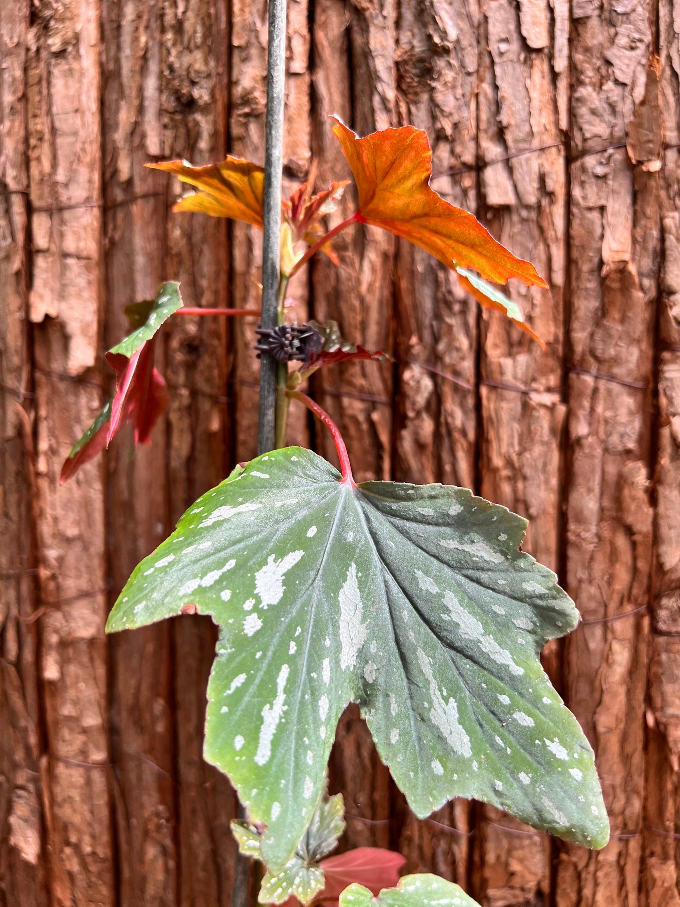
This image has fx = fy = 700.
true width of the large green spotted leaf at pixel [372, 643] (cm) ... 13.9
the black plant clip actual length (cm) ... 2.2
length (the orange leaf at pixel [420, 204]) (cm) ... 8.2
